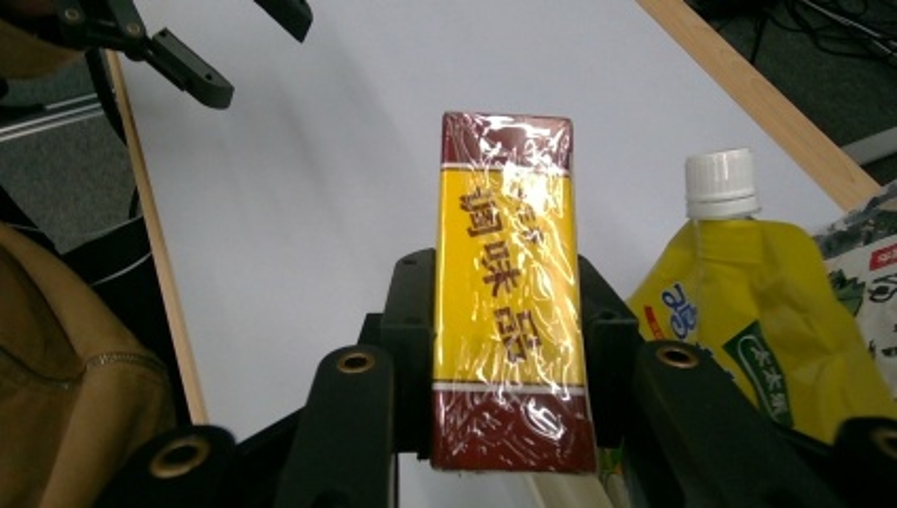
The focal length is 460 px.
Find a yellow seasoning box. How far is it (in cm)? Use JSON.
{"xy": [513, 418], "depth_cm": 7.4}
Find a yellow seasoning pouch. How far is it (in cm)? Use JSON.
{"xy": [733, 295], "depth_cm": 14.8}
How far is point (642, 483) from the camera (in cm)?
6.9
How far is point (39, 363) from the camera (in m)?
0.306
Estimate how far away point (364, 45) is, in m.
0.442
